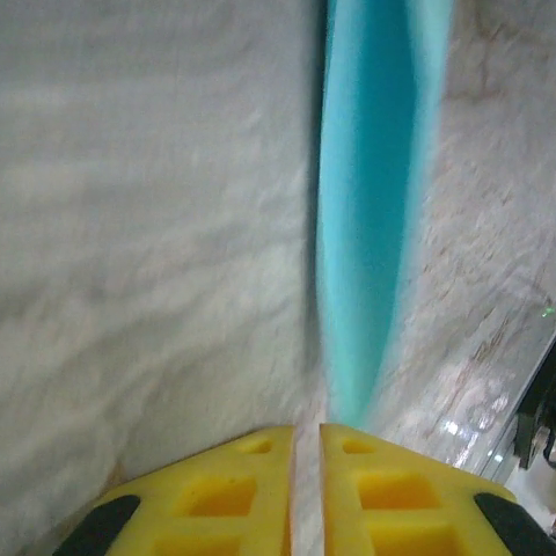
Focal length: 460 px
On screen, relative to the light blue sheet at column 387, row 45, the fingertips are lower.
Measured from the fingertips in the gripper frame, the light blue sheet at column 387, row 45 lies 1 cm right, 7 cm up and 2 cm forward.
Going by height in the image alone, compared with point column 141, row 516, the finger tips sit higher.
